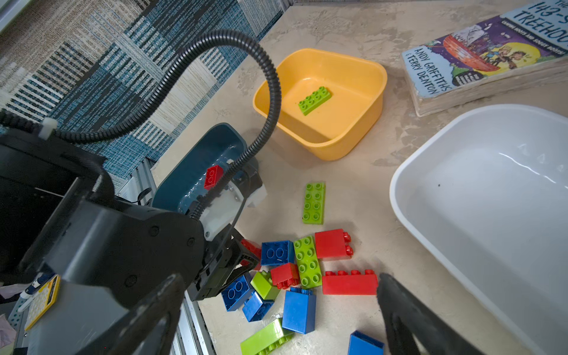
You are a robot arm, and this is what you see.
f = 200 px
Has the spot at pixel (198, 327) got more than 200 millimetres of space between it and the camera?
yes
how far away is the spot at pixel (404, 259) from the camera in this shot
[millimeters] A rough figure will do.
249 millimetres
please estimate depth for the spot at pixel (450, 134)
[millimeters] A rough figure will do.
229 millimetres
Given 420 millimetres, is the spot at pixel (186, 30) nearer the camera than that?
no
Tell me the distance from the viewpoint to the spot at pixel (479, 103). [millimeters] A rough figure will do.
281 millimetres
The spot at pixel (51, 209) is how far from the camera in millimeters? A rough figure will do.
140 millimetres
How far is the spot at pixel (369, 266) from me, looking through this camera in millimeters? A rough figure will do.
263 millimetres
